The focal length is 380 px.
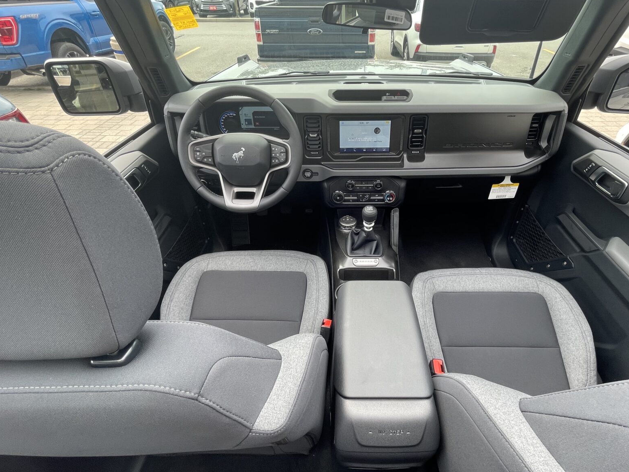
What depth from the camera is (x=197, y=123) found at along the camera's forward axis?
1956mm

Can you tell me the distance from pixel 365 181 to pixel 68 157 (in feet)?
5.47

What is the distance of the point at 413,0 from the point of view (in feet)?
4.78

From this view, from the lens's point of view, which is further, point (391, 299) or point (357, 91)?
point (357, 91)

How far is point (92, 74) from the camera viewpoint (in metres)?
1.83

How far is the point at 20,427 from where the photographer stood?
64cm

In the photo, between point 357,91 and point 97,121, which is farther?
point 97,121

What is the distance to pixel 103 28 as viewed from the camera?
5.87 metres

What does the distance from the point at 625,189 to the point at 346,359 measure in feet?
4.19

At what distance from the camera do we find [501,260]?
2429 mm

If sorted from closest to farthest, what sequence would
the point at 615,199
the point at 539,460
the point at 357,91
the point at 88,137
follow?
the point at 539,460 < the point at 615,199 < the point at 357,91 < the point at 88,137

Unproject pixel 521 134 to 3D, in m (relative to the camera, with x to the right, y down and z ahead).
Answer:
(1.07, -0.53, 1.88)

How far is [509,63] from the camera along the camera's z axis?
2002 millimetres

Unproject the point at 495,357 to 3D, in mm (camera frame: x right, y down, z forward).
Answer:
(679, 450, 1366)

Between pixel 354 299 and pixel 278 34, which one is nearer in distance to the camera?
pixel 354 299

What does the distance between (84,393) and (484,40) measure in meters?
1.87

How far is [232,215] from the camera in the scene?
2476 mm

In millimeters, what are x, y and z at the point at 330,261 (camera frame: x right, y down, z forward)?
(101, 151, 2245)

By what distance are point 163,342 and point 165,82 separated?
1588mm

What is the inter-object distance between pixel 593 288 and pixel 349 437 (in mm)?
1270

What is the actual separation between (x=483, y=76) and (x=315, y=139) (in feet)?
3.30

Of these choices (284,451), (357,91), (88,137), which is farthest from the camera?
(88,137)

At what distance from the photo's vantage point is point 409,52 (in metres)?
2.15
